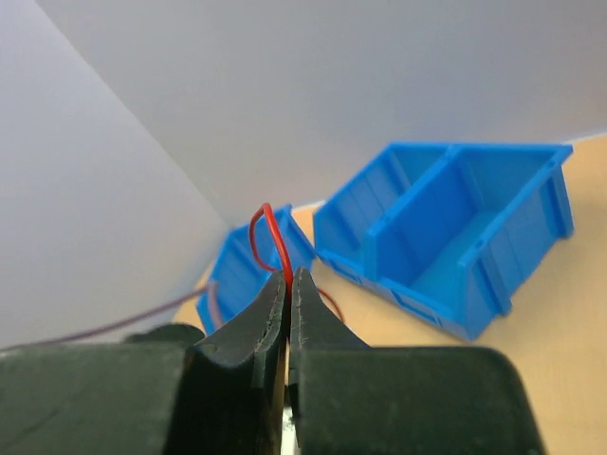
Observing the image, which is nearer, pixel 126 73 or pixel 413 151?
pixel 413 151

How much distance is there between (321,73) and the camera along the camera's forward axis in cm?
67.4

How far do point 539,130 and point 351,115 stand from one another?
317mm

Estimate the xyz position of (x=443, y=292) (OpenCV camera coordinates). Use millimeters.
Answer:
(184, 83, 499)

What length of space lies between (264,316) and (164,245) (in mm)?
890

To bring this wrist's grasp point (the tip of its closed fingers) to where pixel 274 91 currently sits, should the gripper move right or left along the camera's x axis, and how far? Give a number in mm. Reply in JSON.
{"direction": "left", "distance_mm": 55}

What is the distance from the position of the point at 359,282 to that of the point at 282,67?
420mm

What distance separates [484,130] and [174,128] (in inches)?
26.95

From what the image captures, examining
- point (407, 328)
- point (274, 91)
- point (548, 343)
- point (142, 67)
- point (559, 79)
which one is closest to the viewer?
point (548, 343)

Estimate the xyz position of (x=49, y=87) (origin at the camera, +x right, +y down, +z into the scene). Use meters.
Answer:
(-0.531, -0.296, 0.769)

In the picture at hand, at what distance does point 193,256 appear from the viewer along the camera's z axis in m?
0.98

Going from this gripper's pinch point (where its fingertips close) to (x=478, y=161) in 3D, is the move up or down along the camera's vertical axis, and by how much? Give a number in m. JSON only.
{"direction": "up", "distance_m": 0.117}

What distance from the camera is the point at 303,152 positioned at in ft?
2.69

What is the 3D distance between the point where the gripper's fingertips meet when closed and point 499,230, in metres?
0.31

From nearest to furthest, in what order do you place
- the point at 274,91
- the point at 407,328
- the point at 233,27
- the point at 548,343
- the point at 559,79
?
the point at 548,343, the point at 407,328, the point at 559,79, the point at 233,27, the point at 274,91

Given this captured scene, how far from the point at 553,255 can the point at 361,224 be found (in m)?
0.29

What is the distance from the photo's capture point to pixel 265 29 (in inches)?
25.64

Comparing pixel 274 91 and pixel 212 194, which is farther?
pixel 212 194

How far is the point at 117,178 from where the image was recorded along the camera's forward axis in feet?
2.80

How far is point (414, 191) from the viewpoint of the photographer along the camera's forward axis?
0.51 metres

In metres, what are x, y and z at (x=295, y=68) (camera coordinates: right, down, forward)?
(-0.018, -0.296, 0.685)

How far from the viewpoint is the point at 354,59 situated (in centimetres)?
63.3

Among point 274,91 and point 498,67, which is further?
point 274,91

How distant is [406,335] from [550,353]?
16.0 cm

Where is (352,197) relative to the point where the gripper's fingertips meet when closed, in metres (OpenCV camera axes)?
(0.085, -0.075, 0.493)

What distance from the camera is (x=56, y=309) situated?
2.357 feet

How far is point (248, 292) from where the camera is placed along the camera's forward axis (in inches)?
28.25
